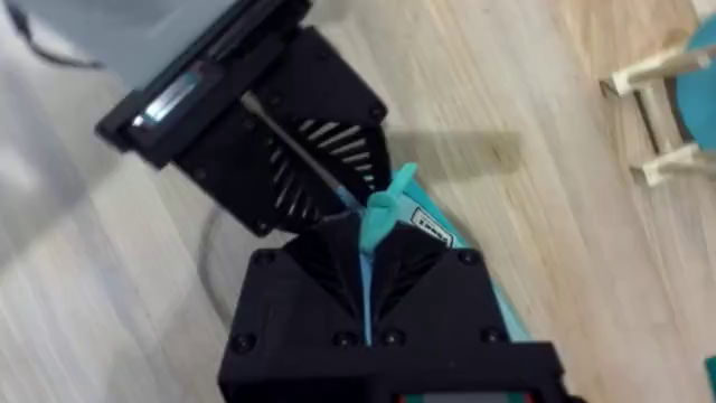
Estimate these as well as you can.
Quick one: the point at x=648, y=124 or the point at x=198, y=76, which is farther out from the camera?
My answer is the point at x=648, y=124.
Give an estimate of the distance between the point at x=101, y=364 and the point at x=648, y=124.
Best guess: 44.3 cm.
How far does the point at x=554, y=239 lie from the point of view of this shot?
I'd say 30.8 cm.
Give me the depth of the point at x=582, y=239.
I'd estimate 30.8 cm.
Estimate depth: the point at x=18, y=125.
It's about 28.8 cm away.
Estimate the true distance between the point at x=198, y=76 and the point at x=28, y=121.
That's roughly 21.8 cm.
